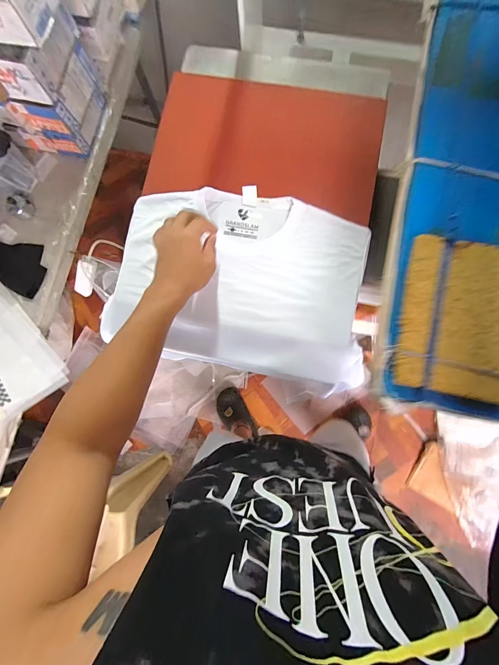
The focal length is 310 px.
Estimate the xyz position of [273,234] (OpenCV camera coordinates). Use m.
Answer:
(0.040, -0.165, 0.513)

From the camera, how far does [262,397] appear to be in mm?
1384

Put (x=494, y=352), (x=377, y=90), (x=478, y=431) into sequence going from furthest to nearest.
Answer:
(x=478, y=431) → (x=377, y=90) → (x=494, y=352)

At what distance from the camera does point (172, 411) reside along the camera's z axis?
4.570 feet

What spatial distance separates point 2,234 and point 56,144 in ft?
0.785

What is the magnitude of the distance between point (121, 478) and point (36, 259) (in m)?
0.740

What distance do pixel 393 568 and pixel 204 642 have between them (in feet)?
0.454

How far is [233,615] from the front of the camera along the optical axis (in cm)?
16.6

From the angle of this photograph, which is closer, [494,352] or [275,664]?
[275,664]

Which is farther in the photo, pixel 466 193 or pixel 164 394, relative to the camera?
pixel 164 394

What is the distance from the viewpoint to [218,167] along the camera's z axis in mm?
555

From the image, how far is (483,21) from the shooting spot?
0.418 meters

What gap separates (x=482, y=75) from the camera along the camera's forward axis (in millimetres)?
417

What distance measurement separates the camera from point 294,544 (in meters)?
0.247

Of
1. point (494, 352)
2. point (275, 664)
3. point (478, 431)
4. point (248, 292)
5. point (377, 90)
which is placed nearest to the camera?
point (275, 664)

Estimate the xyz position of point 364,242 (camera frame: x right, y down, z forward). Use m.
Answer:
(0.190, -0.149, 0.505)

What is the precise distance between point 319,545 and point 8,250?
825 millimetres

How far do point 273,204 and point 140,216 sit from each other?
0.235 m

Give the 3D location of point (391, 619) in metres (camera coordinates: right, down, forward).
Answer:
(0.084, 0.169, 0.180)

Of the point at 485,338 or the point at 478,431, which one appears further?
the point at 478,431

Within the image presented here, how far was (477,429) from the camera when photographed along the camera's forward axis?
1240mm

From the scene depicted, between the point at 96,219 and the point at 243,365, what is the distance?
4.940 ft

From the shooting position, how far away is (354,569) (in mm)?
215
